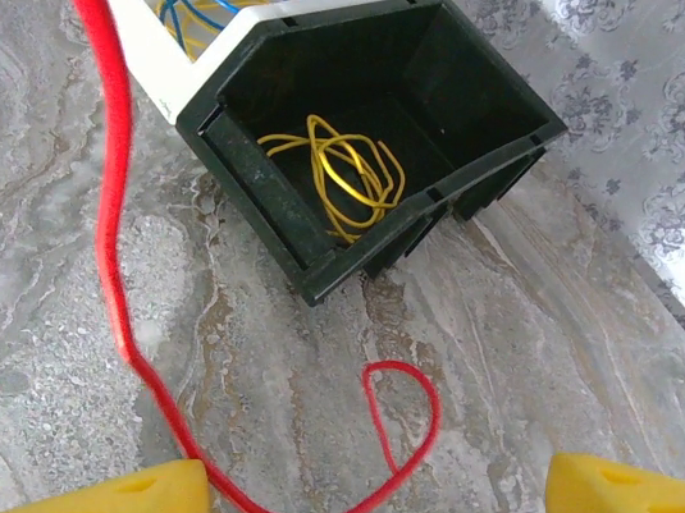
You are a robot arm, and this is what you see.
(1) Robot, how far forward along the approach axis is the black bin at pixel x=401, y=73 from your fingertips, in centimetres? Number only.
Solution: 30.7
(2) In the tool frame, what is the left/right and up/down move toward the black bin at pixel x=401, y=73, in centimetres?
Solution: 2.0 right and 6.2 up
